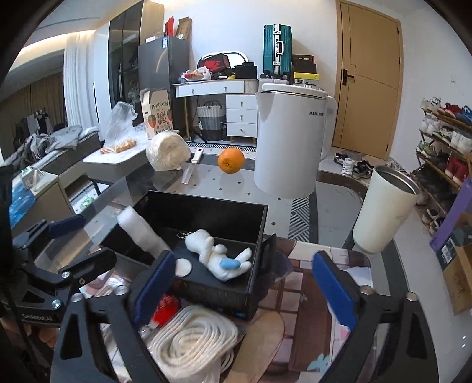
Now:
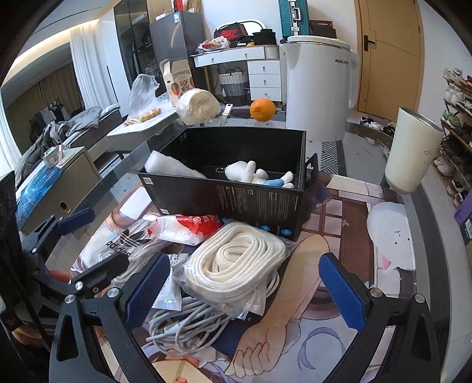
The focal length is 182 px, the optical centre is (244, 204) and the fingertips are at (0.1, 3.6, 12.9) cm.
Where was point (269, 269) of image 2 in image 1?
[221, 355]
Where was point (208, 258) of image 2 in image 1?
[165, 344]
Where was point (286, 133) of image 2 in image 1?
[248, 207]
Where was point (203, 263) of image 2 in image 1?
[161, 349]
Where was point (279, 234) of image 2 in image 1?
[234, 315]
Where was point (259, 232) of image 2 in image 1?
[213, 316]
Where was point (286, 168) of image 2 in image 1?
[248, 240]
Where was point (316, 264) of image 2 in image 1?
[270, 342]
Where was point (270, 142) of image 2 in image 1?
[231, 215]
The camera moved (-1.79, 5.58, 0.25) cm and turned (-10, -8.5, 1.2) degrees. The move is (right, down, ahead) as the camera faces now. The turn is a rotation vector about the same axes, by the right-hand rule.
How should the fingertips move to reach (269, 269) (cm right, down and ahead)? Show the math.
Same point in image 1: (221, 355)
Lens distortion: too large to triangulate
Depth by eye ≈ 13.1 cm
Right of the camera ≈ 1.9 cm
Down from the camera ≈ 5.0 cm
From the fingertips = (right, down, depth) - fingertips = (1.9, 5.0, 13.1) - (0.1, 3.6, 12.9) = (1.8, 1.4, 0.2) cm
Would closing now pinch that exact spot? maybe
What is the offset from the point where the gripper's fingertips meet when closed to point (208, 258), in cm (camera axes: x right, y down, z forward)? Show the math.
Same point in image 1: (165, 344)
Lens distortion: too large to triangulate
Depth by eye ≈ 12.5 cm
Right of the camera ≈ -2.6 cm
Down from the camera ≈ 4.0 cm
From the fingertips = (right, down, depth) - fingertips = (-2.6, 4.0, 12.5) - (0.1, 3.6, 12.9) = (-2.7, 0.4, -0.4) cm
Would closing now pinch that exact spot? maybe
